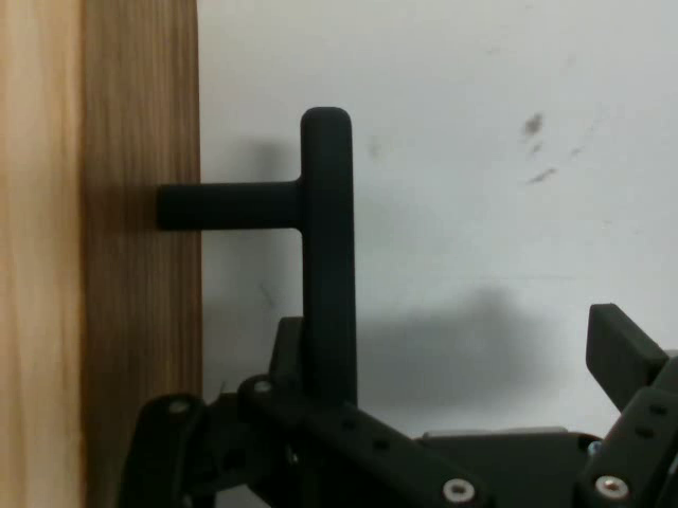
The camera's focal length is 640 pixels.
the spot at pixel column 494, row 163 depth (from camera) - 245 millimeters
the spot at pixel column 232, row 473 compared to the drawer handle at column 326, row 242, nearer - the spot at pixel column 232, row 473
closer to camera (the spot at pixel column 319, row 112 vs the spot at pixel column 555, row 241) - the spot at pixel column 319, row 112
